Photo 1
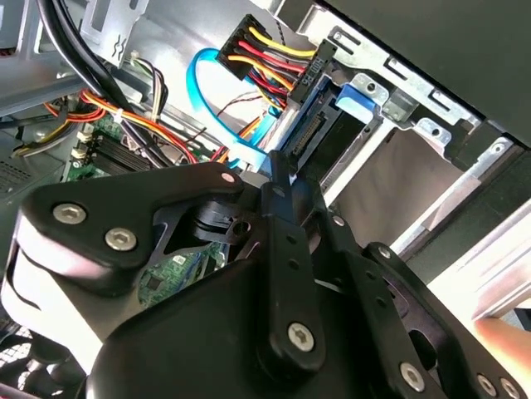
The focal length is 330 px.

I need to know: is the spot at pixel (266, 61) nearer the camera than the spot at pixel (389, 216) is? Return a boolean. True
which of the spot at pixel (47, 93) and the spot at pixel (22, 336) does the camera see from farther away I think the spot at pixel (22, 336).
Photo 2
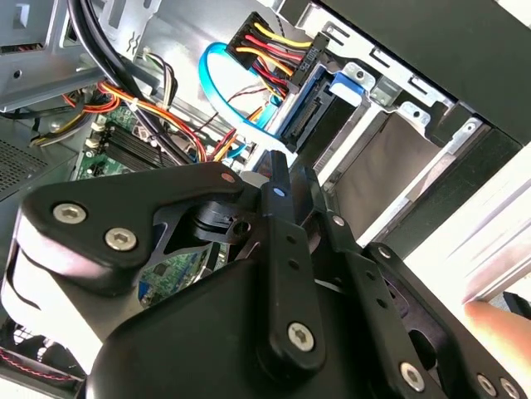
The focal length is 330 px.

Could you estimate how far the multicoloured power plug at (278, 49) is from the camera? 15.0 cm from the camera.
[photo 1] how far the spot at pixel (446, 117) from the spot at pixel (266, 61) About 7.7 cm.
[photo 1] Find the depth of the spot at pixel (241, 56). That's 13.6 cm.
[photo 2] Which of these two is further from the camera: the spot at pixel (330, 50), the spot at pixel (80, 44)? I think the spot at pixel (80, 44).
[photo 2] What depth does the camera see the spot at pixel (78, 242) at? About 6.4 cm from the camera.
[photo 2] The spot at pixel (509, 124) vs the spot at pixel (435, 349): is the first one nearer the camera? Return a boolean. False
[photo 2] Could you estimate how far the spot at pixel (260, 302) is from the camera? It's roughly 7.3 cm from the lens.
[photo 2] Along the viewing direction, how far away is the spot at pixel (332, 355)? It's roughly 7.1 cm from the lens.
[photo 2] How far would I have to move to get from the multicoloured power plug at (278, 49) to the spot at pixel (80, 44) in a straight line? About 18.1 cm.
